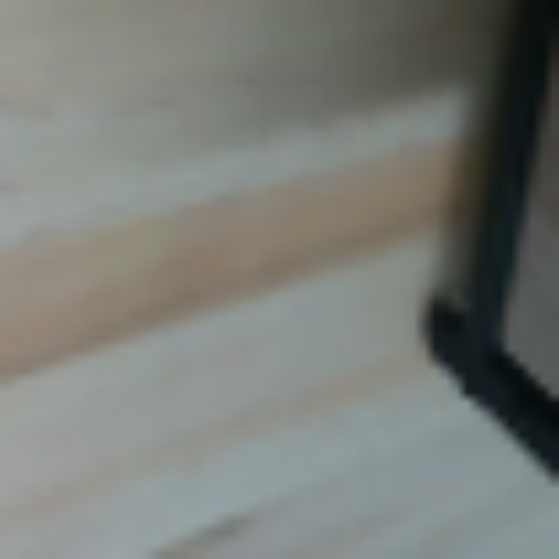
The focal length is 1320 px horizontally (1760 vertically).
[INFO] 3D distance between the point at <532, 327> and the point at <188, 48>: 18.5cm
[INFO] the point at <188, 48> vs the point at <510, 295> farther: the point at <510, 295>
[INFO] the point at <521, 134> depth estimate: 53.4cm
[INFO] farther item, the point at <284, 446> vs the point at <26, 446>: the point at <284, 446>
